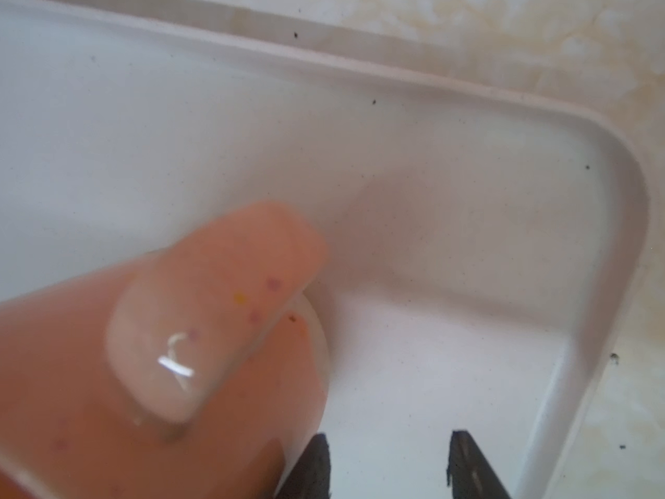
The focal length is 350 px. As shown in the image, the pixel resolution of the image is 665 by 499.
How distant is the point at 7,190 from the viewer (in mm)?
172

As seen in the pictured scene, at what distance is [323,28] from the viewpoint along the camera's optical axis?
0.12 metres

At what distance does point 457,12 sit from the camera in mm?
105

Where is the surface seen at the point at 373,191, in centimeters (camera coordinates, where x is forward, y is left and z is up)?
(12.4, -1.5, 1.9)

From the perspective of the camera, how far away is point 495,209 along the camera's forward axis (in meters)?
0.11

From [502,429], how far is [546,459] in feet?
0.07

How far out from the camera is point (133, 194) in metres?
0.15

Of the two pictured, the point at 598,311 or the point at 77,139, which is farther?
the point at 77,139

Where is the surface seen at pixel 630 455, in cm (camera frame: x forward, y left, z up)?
(12.1, -11.8, -7.7)

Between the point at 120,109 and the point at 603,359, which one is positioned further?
the point at 120,109

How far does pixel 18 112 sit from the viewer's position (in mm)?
160

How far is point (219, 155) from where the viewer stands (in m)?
0.14

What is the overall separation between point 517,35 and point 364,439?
15.6 cm

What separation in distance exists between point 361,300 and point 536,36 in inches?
4.02

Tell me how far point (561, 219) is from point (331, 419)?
0.12 meters

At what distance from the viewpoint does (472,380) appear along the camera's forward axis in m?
0.13

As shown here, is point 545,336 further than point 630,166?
Yes

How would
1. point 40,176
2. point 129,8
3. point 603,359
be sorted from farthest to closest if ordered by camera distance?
point 40,176 → point 129,8 → point 603,359

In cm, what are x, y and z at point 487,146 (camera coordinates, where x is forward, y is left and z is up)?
(10.9, -5.1, 3.2)

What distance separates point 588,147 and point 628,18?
0.118ft

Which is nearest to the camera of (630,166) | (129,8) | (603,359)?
(630,166)

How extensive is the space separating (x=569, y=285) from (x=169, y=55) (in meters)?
0.16

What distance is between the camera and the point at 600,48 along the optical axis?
3.74 inches
